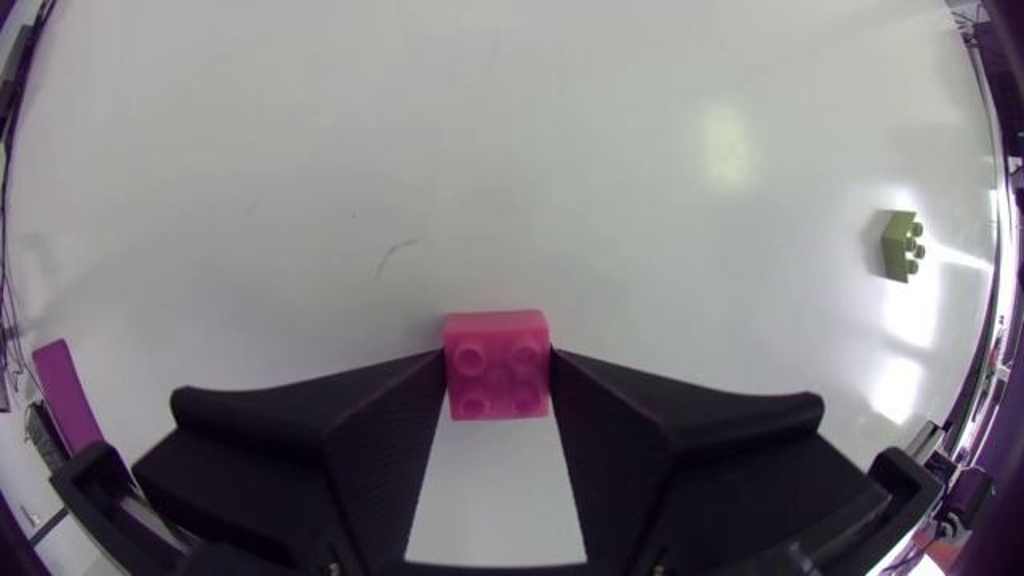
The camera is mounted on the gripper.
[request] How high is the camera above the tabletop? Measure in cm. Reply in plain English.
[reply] It's 11.9 cm up.
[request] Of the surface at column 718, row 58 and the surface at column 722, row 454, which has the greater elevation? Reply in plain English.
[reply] The surface at column 722, row 454 is higher.
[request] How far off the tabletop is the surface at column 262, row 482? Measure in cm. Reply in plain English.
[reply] Its height is 9.0 cm.
